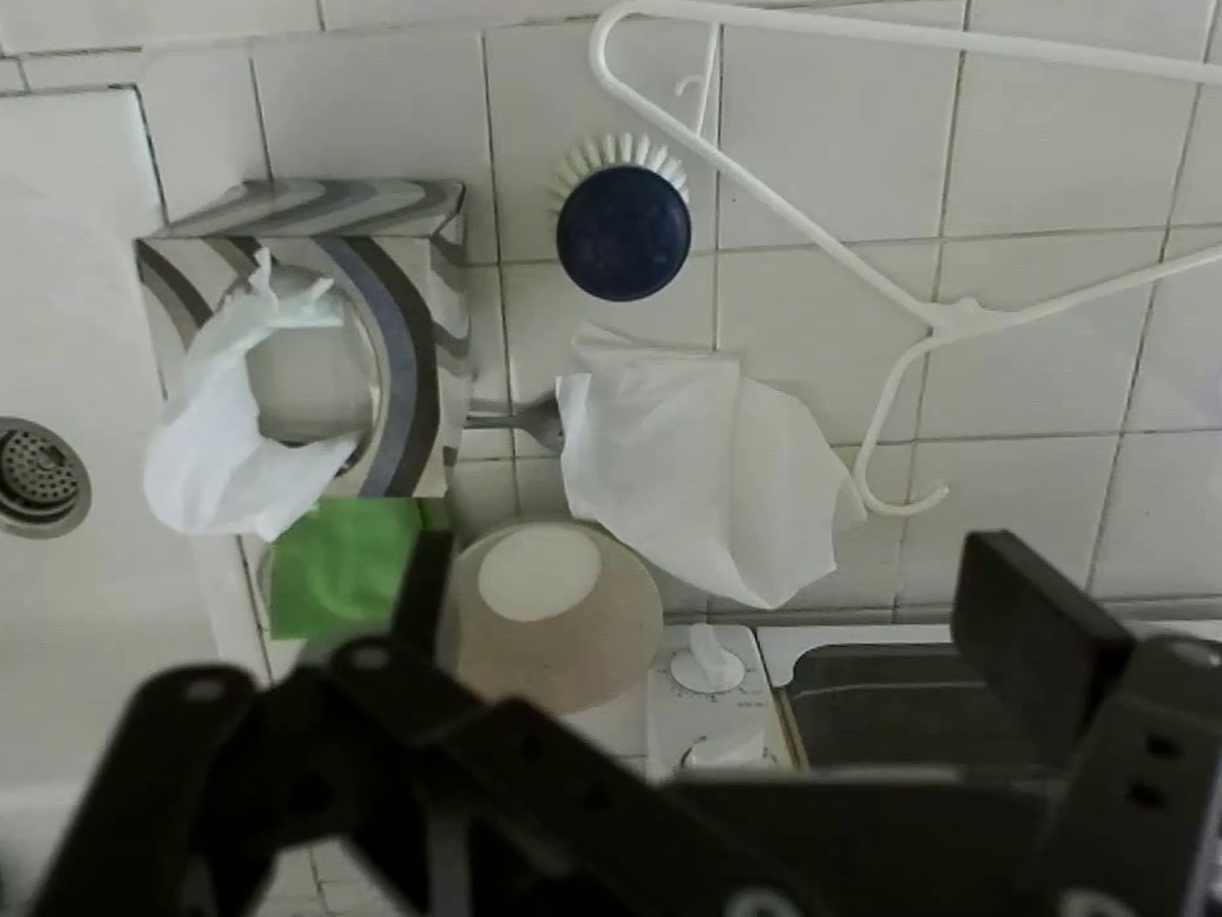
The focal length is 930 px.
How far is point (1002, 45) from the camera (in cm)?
42.9
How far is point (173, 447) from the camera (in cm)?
30.4
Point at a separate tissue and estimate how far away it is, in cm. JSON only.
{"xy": [700, 460], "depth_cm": 51.9}
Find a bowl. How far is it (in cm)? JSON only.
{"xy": [554, 637], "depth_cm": 55.4}
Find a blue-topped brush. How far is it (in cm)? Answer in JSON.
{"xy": [623, 234], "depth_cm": 40.0}
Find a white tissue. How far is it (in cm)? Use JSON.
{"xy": [210, 432], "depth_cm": 30.6}
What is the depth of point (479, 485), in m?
0.536
